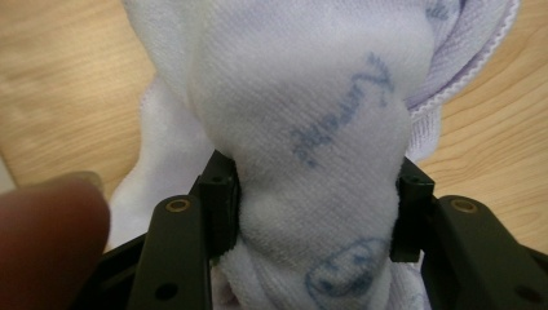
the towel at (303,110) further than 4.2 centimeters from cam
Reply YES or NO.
YES

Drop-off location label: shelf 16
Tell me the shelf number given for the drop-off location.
The drop-off location is shelf 16.

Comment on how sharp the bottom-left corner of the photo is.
Blurry and out of focus.

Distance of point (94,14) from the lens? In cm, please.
13.4 centimeters

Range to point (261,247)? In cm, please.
7.8 centimeters

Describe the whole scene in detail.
A pale, whitish-lavender cloth with faded blue markings is bunched up between two black gripper jaws. Beneath it is a light wood-grain surface, and a blurry reddish-brown shape that looks like a fingertip pokes in at the lower left.

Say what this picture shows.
A black two-jaw gripper is around a pale cloth with blue printed markings, above a light wood-grain surface.

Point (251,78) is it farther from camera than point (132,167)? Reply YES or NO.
NO

